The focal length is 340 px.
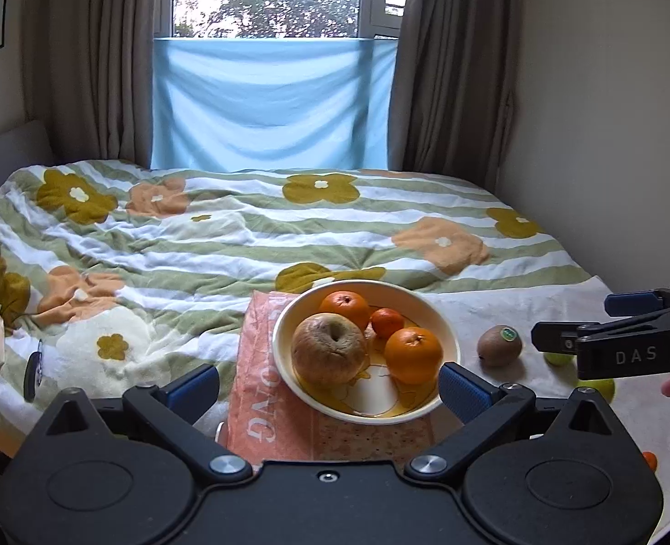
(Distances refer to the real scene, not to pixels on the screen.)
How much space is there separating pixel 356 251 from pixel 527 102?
1.095 meters

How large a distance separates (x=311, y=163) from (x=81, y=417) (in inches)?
63.41

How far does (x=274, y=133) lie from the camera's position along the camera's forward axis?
147.0cm

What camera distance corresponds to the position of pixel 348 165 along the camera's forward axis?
162.7 cm

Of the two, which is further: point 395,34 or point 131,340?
point 395,34

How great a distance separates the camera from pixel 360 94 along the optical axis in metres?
1.445

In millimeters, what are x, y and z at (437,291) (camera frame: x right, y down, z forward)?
(243, 44, 786)

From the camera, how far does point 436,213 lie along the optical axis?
1.100m

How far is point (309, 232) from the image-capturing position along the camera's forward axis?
946mm

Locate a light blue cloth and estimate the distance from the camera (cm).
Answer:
(271, 108), 140.2 cm

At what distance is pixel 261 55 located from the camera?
125.8 cm

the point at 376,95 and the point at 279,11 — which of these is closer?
the point at 279,11

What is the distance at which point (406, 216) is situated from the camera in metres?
1.057

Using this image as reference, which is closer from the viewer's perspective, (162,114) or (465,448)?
(465,448)

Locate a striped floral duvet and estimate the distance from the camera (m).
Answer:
(226,227), 0.930 m

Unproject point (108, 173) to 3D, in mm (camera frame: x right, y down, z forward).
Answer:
(-904, -410, 1108)

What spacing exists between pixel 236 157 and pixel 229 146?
0.219 feet

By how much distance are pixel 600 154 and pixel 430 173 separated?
831mm

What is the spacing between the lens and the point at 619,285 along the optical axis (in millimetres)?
838
